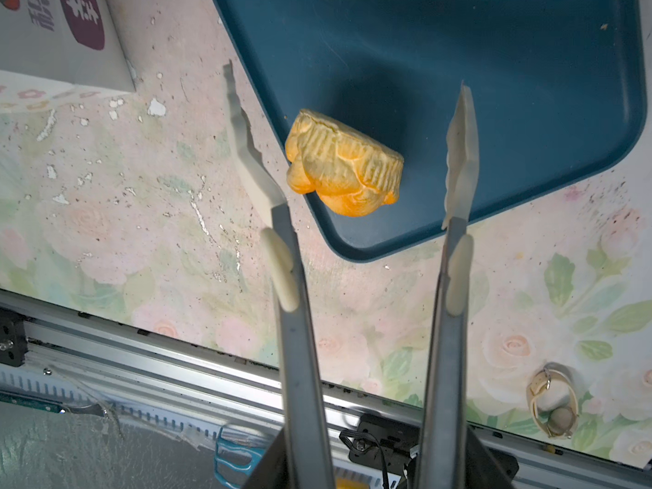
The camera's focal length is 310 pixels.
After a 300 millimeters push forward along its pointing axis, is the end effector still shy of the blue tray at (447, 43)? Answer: no
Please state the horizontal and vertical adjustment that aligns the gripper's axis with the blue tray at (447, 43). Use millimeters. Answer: 61 right, then 119 up
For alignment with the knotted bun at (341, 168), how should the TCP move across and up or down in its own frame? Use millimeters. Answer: 16 left, then 49 up
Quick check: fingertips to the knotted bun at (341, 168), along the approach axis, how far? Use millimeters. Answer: 136
